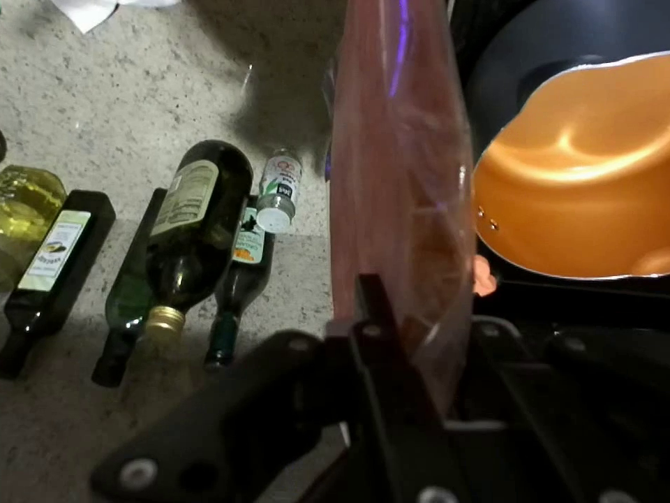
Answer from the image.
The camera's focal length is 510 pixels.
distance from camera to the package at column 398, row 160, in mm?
148 mm

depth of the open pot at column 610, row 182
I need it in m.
0.531 m

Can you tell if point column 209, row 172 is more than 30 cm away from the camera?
Yep

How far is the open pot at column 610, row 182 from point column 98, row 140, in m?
0.583 m

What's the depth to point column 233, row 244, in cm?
57.0 cm

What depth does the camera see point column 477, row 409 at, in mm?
115 mm

